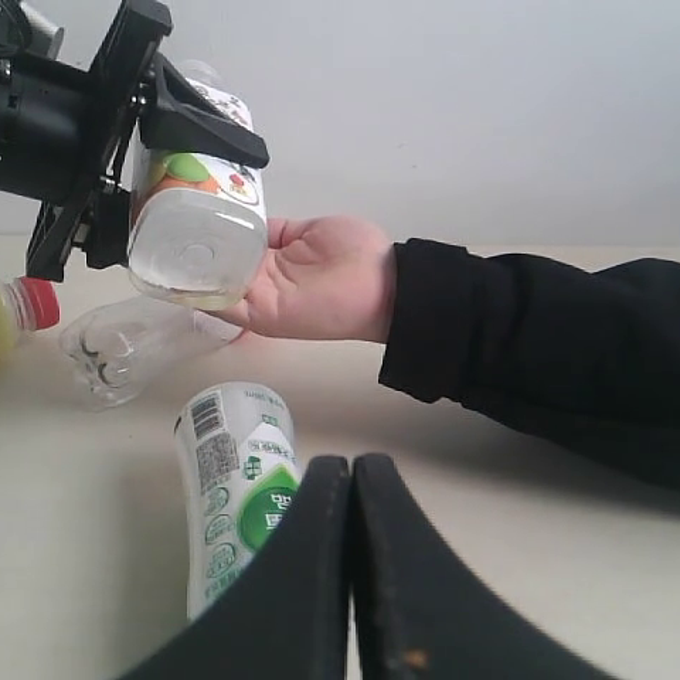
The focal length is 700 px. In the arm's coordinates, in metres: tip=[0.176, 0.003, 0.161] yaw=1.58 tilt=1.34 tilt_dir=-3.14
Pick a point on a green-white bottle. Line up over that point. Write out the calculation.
Green-white bottle: pixel (238, 482)
Going straight down, the gripper lands: below the image
Offset right in the image ≈ -0.040 m
Offset up in the image ≈ 0.136 m
Image right, in the arm's axes = (cos(yaw), sin(yaw)) = (cos(1.58), sin(1.58)) = (-0.009, 1.000)
Image up, in the arm's axes = (-sin(yaw), cos(yaw)) = (-1.000, -0.009)
Move = offset right × image right + offset up × image up = -0.040 × (-0.009, 1.000) + 0.136 × (-1.000, -0.009) = (-0.136, -0.041) m
Goal = tip + move = (0.176, 0.003) + (-0.136, -0.041) = (0.040, -0.038) m
Distance to move = √((-0.136)² + (-0.041)²) = 0.142 m
Lined up to begin with (within 0.02 m)? 0.142 ≥ 0.02, so no
